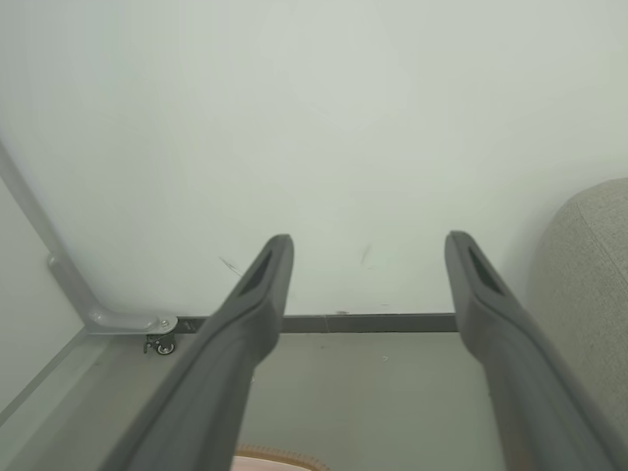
Which one is less deep in the scene, pixel column 597, row 208 or pixel column 39, row 233? Answer: pixel column 597, row 208
Judging from the image, how far is the basket at column 298, row 466 from pixel column 597, row 208 (cm)? Digits only. Answer: 43.0
Guess how far pixel column 329, row 141 is from the lens. Give it in cm. Digits only. Answer: 54.5
Pixel column 419, row 280: how much farther than pixel column 609, row 181 (cm)? Digits only. Answer: 22.6
Is the basket at column 298, row 466 further away from the camera than pixel column 37, row 83? (yes/no) Answer: no
